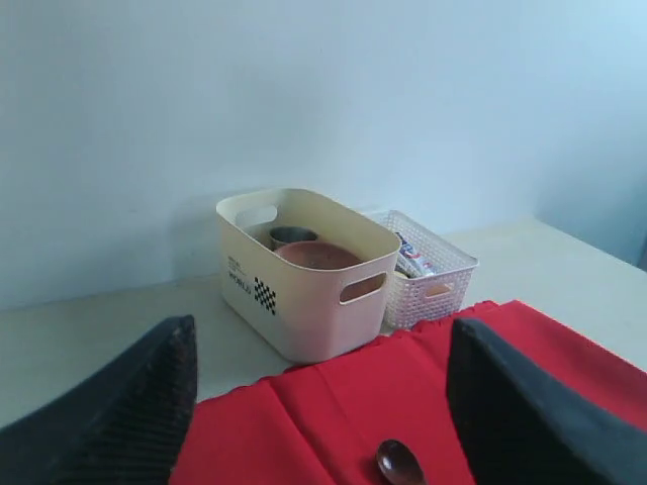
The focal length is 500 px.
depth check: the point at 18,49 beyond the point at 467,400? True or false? True.
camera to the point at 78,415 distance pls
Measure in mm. Approximately 74 mm.
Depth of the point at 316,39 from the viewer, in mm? Approximately 691 mm.
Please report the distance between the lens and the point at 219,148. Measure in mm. Approximately 695 mm.
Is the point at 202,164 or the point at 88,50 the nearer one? The point at 88,50.
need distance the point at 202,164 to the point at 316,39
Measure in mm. Approximately 234 mm.
